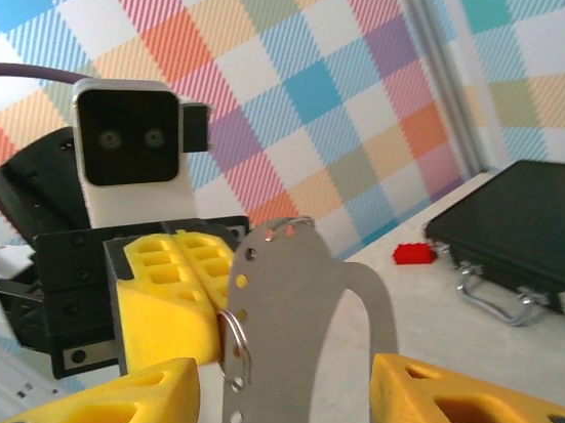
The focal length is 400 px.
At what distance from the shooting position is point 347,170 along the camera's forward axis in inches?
31.27

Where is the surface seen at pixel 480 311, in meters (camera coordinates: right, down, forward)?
(0.244, 0.124, 0.494)

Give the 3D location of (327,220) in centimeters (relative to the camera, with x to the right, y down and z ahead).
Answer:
(8.9, 1.9, 80.4)

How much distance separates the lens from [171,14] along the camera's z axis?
65.9 cm

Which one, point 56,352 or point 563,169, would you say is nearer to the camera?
point 56,352

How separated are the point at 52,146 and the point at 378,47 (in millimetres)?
672

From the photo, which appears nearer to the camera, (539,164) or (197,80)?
(539,164)

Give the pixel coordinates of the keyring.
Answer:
(238, 340)

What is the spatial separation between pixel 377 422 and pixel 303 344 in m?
0.039

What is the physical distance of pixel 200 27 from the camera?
26.50 inches

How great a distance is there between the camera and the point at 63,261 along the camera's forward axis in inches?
6.56

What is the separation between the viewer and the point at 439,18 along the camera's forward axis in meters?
0.746

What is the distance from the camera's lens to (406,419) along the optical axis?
0.065 m

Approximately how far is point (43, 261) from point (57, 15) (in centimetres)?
61.0

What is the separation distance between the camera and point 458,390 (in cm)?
7.1

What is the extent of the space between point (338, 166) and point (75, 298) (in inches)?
26.03

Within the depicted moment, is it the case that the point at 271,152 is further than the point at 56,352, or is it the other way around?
the point at 271,152

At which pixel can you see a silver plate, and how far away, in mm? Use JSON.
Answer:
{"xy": [297, 287], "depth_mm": 122}

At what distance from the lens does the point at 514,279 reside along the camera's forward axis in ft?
1.510
